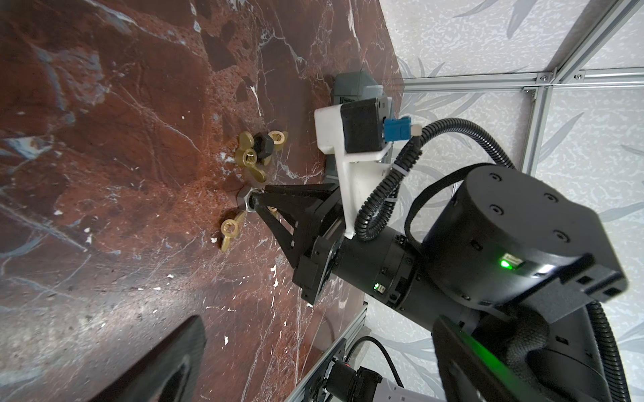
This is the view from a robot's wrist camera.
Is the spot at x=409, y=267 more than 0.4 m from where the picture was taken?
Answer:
no
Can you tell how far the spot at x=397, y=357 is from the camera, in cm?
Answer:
Depth: 76.6 cm.
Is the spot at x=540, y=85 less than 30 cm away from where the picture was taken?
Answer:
no
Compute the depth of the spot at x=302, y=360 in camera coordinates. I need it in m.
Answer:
The spot at x=302, y=360 sits about 0.424 m away.
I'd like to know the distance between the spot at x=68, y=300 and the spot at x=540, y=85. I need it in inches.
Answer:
36.5 in or so.
